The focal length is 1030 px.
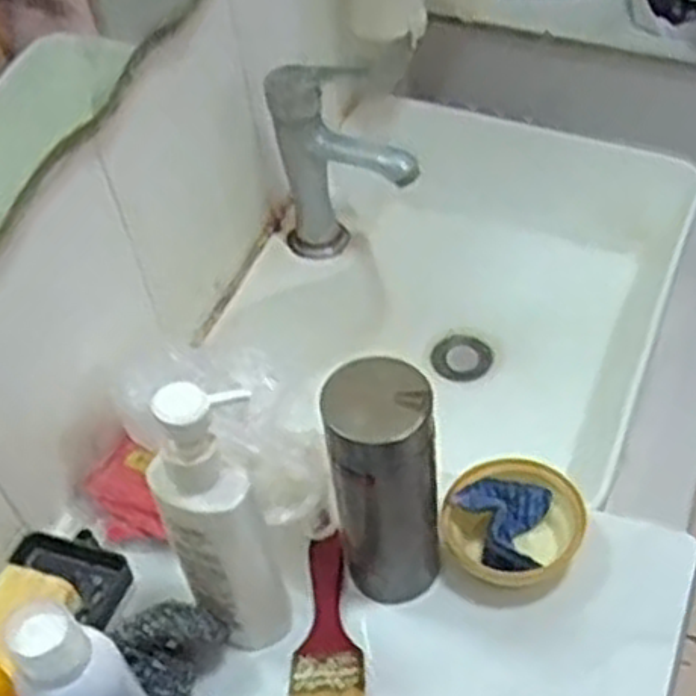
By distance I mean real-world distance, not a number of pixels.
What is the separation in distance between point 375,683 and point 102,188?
0.389m

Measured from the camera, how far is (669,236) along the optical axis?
113.3 cm

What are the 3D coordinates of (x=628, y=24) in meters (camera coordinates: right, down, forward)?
(0.326, -0.367, 1.223)

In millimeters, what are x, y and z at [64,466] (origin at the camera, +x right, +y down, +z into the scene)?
(-204, 90, 788)

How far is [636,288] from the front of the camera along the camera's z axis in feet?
3.551

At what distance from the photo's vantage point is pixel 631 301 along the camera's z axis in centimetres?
107.8

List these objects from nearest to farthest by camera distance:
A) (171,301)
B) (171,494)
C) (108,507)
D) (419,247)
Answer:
(171,494), (108,507), (171,301), (419,247)

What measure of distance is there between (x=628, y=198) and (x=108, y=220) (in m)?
0.582

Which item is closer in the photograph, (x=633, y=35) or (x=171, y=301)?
(x=171, y=301)

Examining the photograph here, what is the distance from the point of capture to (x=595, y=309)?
108.5 cm

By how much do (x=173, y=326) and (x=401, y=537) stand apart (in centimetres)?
31.5

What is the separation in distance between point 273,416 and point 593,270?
45.1 cm

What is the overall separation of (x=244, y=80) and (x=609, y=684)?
0.584 metres

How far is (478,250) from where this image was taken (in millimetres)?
1121

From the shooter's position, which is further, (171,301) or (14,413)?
(171,301)

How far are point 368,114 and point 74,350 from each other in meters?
0.499

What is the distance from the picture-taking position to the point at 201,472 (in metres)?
0.593

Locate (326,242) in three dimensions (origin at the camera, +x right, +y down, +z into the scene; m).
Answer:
(-0.017, -0.095, 1.013)

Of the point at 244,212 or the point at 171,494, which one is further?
the point at 244,212

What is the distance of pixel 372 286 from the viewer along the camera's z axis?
1037 mm

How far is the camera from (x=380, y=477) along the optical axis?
625 mm

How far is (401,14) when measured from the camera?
3.392 feet

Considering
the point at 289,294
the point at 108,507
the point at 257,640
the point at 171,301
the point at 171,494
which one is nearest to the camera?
the point at 171,494
